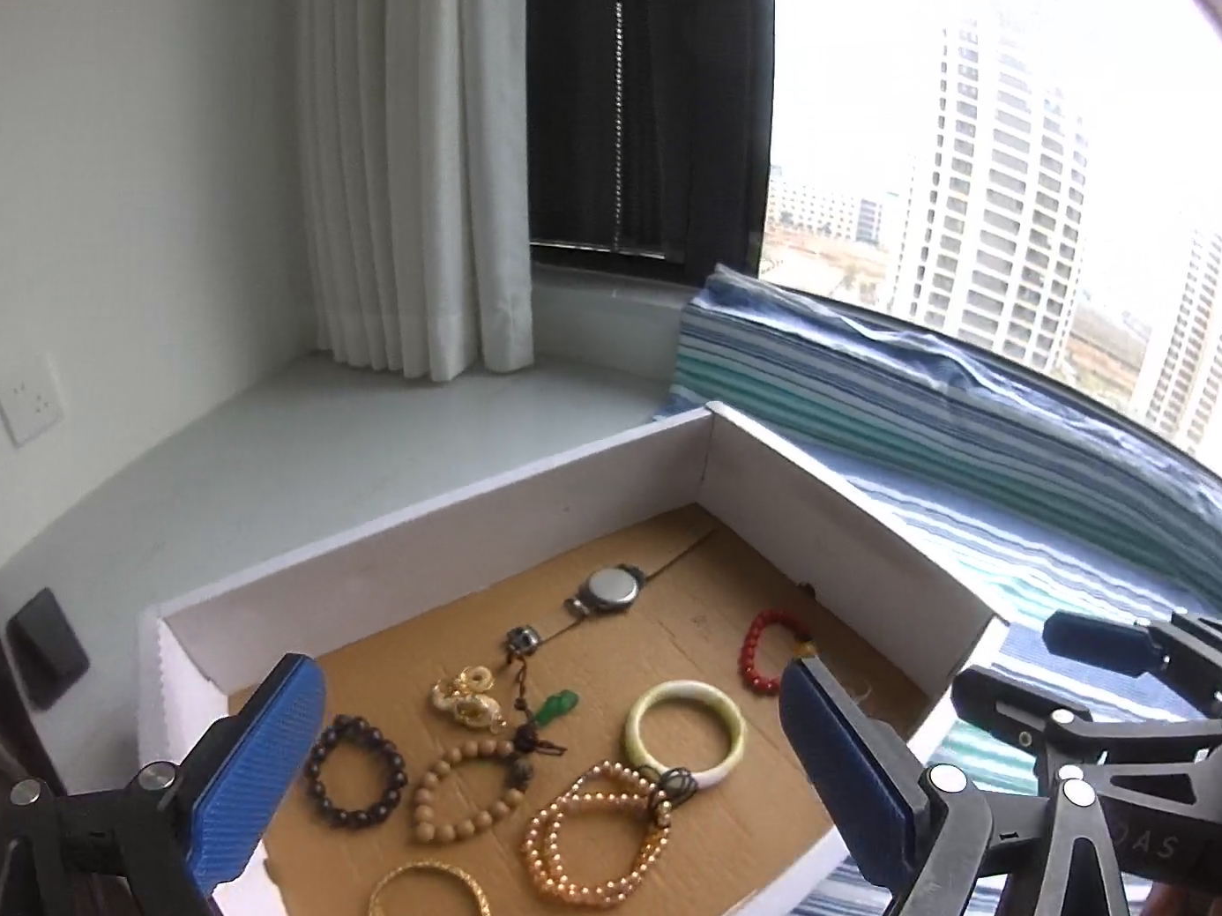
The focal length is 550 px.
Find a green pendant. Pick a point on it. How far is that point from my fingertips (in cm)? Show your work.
Where the fingertips would meet: pixel (547, 647), depth ≈ 13.1 cm
Green pendant: pixel (559, 704), depth ≈ 32.6 cm
Ahead = object depth − fingertip depth = 32.6 − 13.1 = 19.5 cm
Right of the fingertips ≈ 0.7 cm
Down from the fingertips ≈ 9.0 cm
Straight-line distance = √(ahead² + right² + down²) = √(19.5² + 0.7² + 9.0²) = 21.5 cm
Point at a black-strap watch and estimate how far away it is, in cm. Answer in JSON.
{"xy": [612, 588], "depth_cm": 40.2}
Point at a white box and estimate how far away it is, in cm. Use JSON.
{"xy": [466, 522], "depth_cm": 36.6}
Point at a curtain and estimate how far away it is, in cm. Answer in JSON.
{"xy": [413, 187], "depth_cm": 56.3}
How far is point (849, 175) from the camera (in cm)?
55.1
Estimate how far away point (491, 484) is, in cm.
36.4
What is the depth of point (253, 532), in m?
0.475
